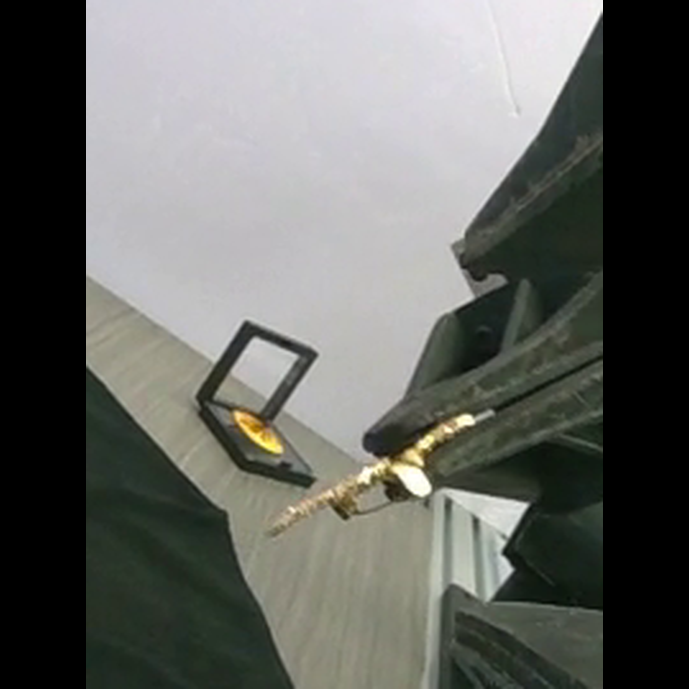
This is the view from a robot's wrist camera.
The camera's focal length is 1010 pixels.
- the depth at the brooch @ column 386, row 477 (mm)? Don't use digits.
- One hundred eighty-nine millimetres.
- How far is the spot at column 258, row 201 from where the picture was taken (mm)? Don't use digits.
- Eight hundred thirty-five millimetres.
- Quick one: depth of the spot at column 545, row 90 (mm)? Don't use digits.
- Eight hundred two millimetres.
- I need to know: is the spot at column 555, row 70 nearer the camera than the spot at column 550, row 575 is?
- No.
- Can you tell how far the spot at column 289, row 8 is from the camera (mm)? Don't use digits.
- Eight hundred ten millimetres.
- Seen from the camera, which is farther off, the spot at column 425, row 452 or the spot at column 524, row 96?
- The spot at column 524, row 96.
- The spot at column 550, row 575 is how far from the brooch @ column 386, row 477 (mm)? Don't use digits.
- Three hundred eighty-two millimetres.
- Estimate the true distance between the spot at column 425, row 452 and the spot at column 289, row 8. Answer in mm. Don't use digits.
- Six hundred eighty-five millimetres.
